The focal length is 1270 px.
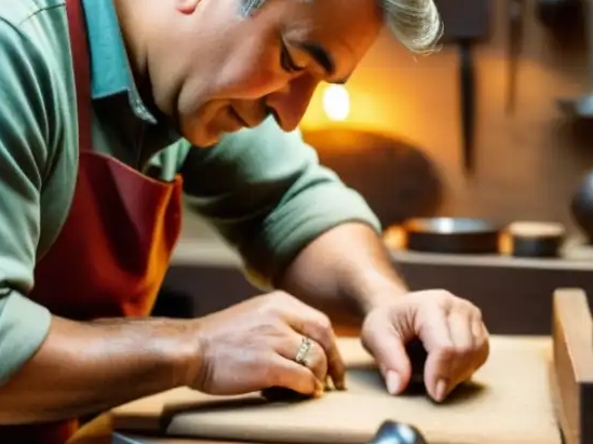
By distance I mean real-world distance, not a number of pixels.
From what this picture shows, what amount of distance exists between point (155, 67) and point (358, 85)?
1.73 meters

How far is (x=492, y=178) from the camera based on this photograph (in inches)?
123

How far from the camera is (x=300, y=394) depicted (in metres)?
1.38

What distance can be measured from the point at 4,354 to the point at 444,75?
210 cm

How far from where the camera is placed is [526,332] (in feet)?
8.57

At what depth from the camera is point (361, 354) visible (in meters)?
1.62

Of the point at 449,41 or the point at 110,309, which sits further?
the point at 449,41

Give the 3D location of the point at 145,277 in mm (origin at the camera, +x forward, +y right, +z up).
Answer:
(1555, -185, -67)

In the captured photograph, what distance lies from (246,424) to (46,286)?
0.30 meters

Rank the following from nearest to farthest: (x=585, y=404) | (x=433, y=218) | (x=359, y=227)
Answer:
(x=585, y=404) < (x=359, y=227) < (x=433, y=218)

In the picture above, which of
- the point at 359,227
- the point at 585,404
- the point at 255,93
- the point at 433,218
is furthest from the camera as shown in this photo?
the point at 433,218

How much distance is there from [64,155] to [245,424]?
13.7 inches

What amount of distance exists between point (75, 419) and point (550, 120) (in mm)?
1862

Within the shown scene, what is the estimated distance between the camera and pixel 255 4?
134cm

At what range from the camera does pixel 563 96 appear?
3.07 m

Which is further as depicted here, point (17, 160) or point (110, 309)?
point (110, 309)

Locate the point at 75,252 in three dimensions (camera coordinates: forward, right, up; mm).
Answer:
(1439, -252, -35)

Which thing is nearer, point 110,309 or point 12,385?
point 12,385

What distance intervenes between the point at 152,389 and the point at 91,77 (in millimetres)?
367

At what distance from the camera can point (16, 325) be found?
46.7 inches

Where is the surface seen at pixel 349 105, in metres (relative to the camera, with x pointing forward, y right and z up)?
(3.15, 0.13, 0.29)

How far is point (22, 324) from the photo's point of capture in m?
1.19

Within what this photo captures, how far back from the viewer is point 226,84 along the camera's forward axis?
1.41 metres
